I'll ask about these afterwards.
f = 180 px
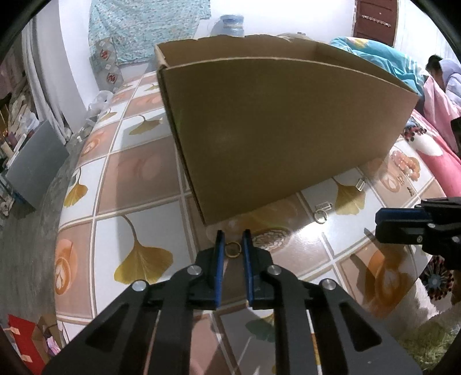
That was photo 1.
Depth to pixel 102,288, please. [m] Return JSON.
{"estimate_m": 0.099}
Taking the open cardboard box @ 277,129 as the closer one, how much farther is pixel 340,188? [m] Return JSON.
{"estimate_m": 0.074}
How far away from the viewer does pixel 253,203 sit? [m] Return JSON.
{"estimate_m": 0.135}
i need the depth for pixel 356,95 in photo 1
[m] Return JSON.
{"estimate_m": 0.071}
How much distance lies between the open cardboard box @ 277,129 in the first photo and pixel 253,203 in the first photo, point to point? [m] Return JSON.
{"estimate_m": 0.067}
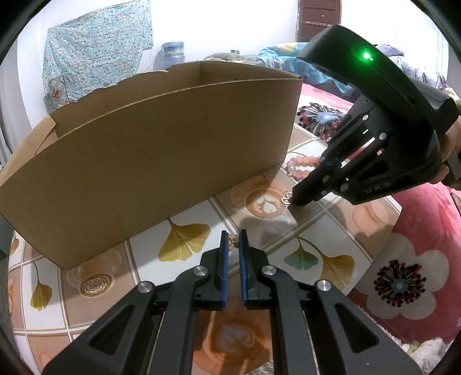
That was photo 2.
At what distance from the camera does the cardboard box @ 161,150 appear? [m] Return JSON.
{"estimate_m": 0.109}
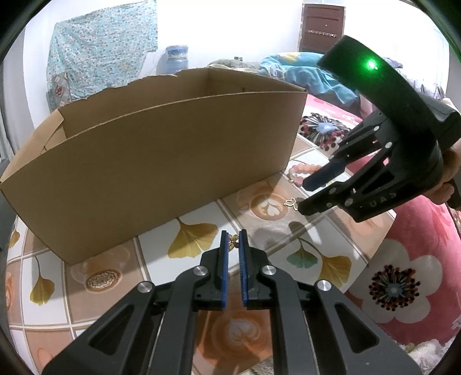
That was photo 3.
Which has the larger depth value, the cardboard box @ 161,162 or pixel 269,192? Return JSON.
{"estimate": "pixel 269,192"}
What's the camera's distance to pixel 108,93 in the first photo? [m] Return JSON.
{"estimate_m": 1.208}
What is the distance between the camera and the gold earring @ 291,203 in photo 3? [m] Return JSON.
{"estimate_m": 0.194}
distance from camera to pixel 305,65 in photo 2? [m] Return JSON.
{"estimate_m": 0.490}
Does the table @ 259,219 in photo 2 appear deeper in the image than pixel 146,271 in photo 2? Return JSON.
{"estimate": true}
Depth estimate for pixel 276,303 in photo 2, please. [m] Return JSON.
{"estimate_m": 0.060}
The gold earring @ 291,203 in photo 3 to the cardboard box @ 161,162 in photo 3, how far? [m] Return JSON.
{"estimate_m": 0.145}
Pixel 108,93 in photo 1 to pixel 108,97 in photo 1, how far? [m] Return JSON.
{"estimate_m": 0.061}
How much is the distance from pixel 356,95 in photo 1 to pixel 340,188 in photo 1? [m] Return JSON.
{"estimate_m": 0.104}
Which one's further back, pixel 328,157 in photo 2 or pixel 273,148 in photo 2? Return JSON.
{"estimate": "pixel 273,148 in photo 2"}
